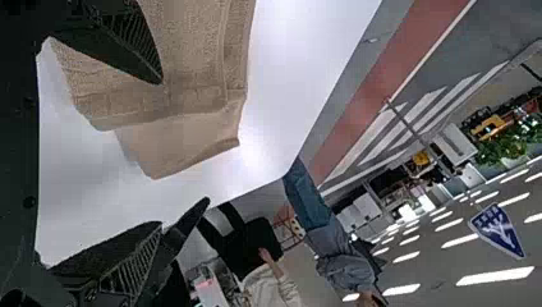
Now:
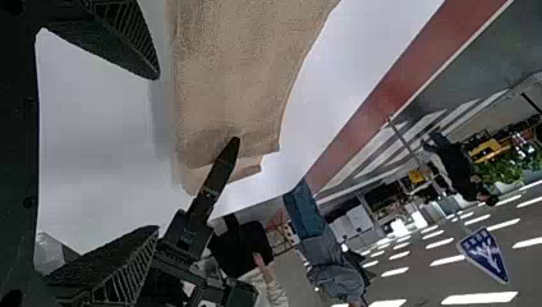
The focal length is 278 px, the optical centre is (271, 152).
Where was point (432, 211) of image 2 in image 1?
[439, 194]
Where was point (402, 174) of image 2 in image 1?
[406, 158]
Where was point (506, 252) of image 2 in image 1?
[518, 227]
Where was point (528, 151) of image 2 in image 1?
[532, 124]
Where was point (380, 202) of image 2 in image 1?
[386, 188]
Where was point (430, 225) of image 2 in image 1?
[438, 208]
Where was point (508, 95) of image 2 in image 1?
[509, 66]
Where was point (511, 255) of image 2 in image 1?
[523, 230]
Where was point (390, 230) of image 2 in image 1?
[398, 216]
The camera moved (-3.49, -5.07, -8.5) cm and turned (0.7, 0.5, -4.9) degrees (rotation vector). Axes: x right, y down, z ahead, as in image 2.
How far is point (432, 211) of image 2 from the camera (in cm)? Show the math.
In image 1: (439, 194)
Lens distortion: small
Without the rotation = (439, 194) rotated by (-0.7, -0.5, 4.9) degrees = (432, 211)
Parallax in x = 432 − 432 = 0 px, too small to triangulate
Estimated depth ≈ 969.8 cm
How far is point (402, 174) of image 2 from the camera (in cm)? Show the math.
In image 1: (406, 158)
Lens distortion: small
Without the rotation = (406, 158) rotated by (-0.7, -0.5, 4.9) degrees = (402, 173)
Parallax in y = 173 − 174 = -1 px, too small to triangulate
Estimated depth ≈ 851.8 cm
